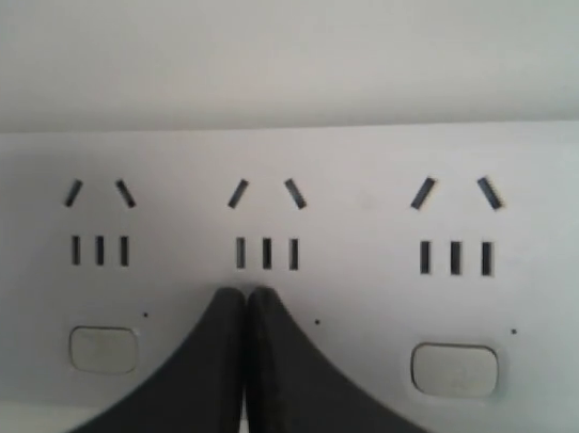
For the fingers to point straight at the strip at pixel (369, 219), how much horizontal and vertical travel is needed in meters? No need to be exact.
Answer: Right 0.03 metres, up 0.03 metres
